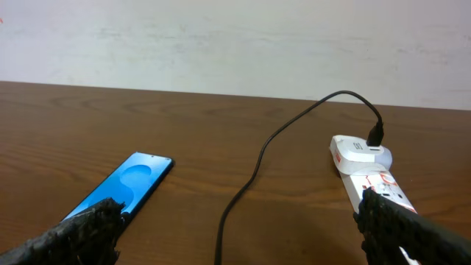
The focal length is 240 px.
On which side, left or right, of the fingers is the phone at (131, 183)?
Easy: left.
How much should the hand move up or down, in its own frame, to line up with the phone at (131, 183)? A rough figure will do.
You'd move 13 cm down.
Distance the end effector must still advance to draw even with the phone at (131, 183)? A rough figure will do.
The phone at (131, 183): 19 cm.
